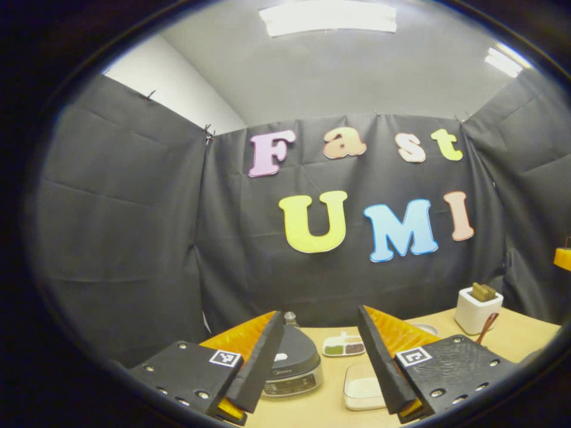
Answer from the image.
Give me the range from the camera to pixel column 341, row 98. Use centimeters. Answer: 218.0 centimeters
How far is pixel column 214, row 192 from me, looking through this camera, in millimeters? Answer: 1230 millimeters
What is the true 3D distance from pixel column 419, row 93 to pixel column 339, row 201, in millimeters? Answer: 2327 millimeters
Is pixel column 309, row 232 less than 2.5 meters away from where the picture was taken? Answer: yes
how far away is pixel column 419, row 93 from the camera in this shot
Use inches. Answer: 60.6 inches
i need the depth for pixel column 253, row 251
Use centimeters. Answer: 104.7 centimeters
